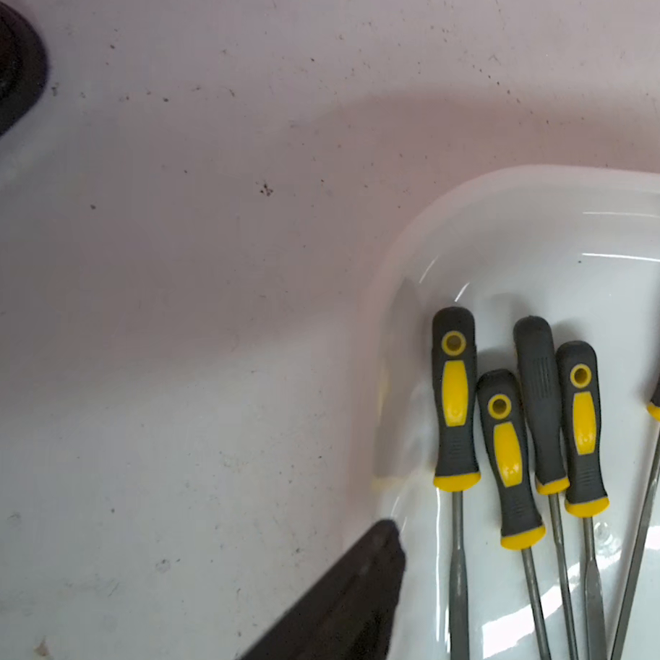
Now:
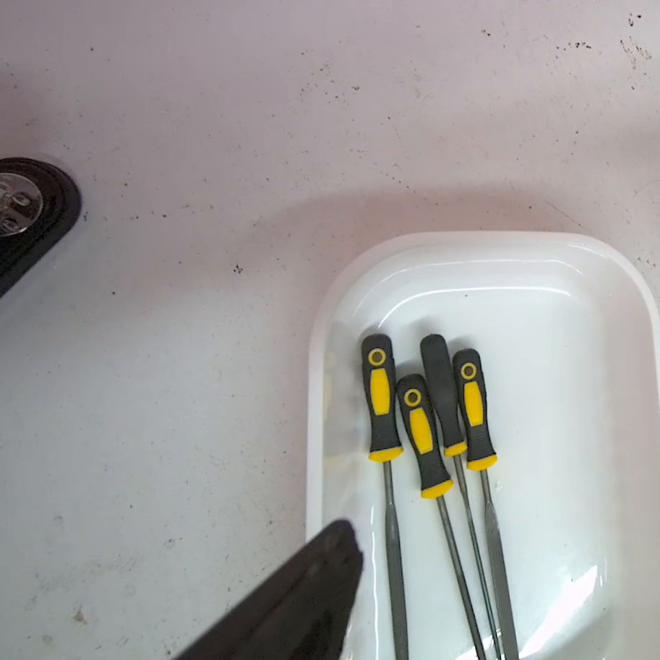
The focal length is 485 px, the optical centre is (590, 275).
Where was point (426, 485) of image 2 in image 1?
[509, 530]
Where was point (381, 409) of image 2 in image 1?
[455, 417]
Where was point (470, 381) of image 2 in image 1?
[581, 391]
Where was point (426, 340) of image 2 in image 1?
[524, 324]
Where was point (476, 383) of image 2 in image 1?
[589, 394]
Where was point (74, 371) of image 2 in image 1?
[37, 315]
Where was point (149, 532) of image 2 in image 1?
[136, 547]
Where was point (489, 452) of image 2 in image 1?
[598, 494]
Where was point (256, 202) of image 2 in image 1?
[295, 93]
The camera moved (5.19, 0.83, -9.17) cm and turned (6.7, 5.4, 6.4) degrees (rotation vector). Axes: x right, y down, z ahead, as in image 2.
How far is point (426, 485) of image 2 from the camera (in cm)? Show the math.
In image 1: (509, 530)
Lens distortion: small, but non-square pixels can throw off triangulation
Depth by eye ≈ 25.8 cm
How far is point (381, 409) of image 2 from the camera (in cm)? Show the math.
In image 1: (455, 417)
Lens distortion: small, but non-square pixels can throw off triangulation
Depth by eye ≈ 25.4 cm
